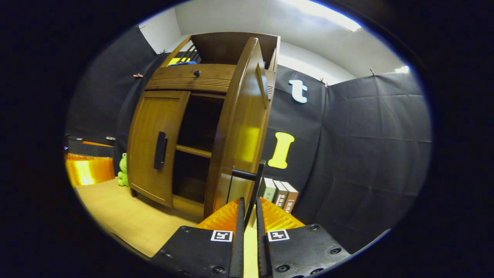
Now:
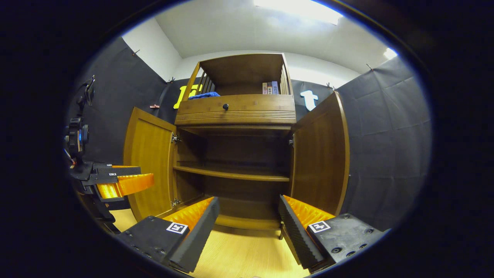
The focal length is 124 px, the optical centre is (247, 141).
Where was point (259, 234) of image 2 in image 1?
hidden
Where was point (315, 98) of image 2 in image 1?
[304, 89]
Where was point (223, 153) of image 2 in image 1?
[191, 128]
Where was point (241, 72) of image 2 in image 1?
[231, 49]
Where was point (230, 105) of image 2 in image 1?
[202, 72]
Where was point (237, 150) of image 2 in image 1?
[206, 126]
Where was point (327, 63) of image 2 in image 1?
[327, 62]
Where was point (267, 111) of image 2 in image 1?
hidden
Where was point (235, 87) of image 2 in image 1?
[221, 63]
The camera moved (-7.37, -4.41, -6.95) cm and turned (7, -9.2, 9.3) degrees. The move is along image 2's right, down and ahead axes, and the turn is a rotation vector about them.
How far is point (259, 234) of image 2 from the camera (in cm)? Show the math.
Match in image 1: hidden, so can't triangulate
Depth by eye ≈ 45.6 cm
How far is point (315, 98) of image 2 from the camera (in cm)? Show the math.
Match in image 1: (304, 89)
Lens distortion: too large to triangulate
Depth by eye ≈ 101.8 cm
